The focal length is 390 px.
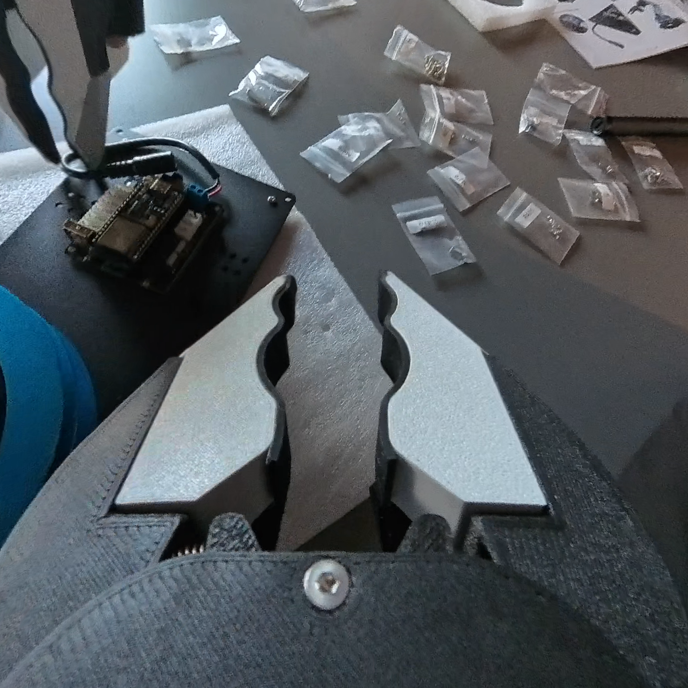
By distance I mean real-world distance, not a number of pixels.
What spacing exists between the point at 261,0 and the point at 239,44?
7.1 cm

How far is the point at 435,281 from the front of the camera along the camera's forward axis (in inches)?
10.32

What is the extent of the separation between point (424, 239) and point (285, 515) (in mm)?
194

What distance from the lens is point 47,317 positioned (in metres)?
0.198

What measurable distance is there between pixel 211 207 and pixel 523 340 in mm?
217

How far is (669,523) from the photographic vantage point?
22.6 centimetres

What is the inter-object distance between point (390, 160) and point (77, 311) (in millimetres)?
236

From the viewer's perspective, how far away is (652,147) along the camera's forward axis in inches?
14.02

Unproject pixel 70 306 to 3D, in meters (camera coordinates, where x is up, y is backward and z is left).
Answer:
(0.021, -0.202, 0.144)

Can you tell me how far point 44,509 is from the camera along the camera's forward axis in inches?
2.55

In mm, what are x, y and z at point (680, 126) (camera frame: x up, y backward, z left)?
(210, -360, -320)

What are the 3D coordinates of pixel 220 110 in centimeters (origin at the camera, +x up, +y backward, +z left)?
(17.4, -27.4, 9.2)

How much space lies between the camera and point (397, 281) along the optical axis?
12.4cm

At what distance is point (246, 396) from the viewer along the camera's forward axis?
84mm

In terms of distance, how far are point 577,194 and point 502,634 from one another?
0.358 meters

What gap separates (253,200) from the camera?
9.69 inches

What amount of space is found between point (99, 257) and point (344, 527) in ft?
0.625

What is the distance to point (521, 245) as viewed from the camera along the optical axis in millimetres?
288
